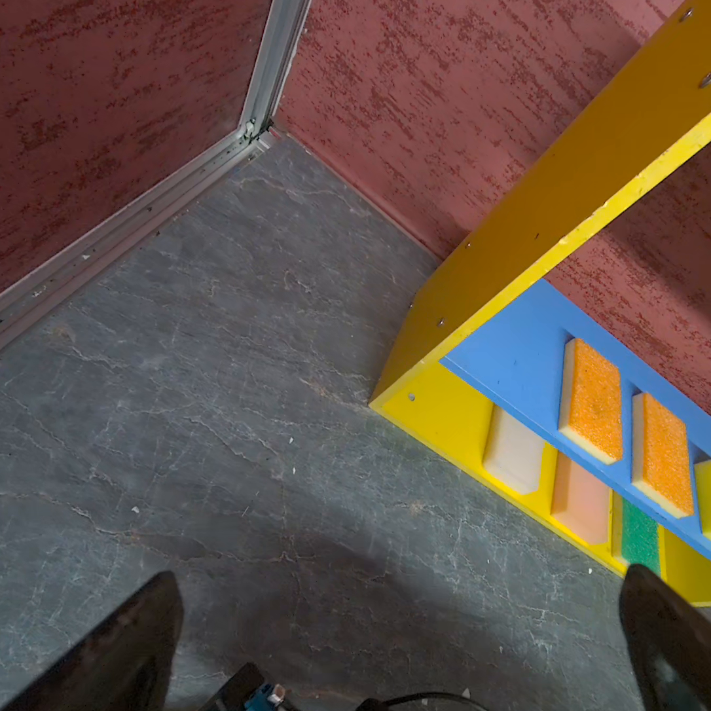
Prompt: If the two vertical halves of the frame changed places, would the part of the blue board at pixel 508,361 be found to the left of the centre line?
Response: yes

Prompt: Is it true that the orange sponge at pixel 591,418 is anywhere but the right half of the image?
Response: no

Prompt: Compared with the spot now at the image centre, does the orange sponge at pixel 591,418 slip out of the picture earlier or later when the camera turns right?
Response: later

